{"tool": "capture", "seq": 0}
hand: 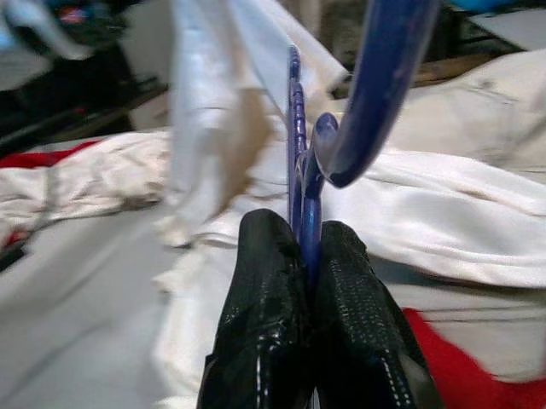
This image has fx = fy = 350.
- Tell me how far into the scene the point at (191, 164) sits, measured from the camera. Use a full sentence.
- Measured from the camera, the point at (191, 164) is 0.323 m away.
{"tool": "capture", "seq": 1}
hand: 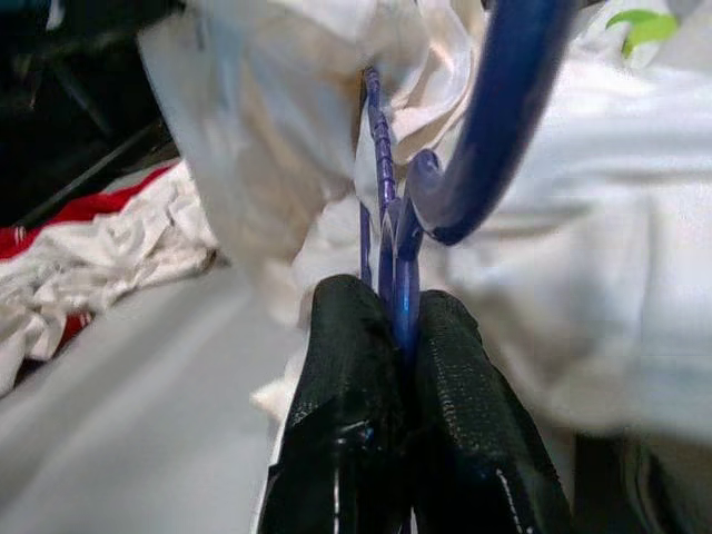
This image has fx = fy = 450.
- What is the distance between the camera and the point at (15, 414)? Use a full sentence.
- The camera depth at the point at (15, 414) is 0.415 m.
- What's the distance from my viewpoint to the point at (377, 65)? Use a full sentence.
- Relative to the camera, the point at (377, 65) sits at a depth of 0.162 m.
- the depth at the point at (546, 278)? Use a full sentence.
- From the lens, the point at (546, 278) is about 0.096 m away.
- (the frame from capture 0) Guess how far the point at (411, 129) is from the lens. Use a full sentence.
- The camera depth at the point at (411, 129) is 0.317 m.
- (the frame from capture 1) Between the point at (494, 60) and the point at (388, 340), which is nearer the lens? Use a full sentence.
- Of the point at (388, 340) and the point at (494, 60), the shallower in depth is the point at (494, 60).
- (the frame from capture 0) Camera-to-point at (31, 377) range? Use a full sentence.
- The point at (31, 377) has a depth from the camera of 0.284 m.
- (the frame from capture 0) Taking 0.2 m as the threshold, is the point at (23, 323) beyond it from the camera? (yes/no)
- yes
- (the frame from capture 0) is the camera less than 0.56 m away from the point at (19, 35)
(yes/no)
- yes
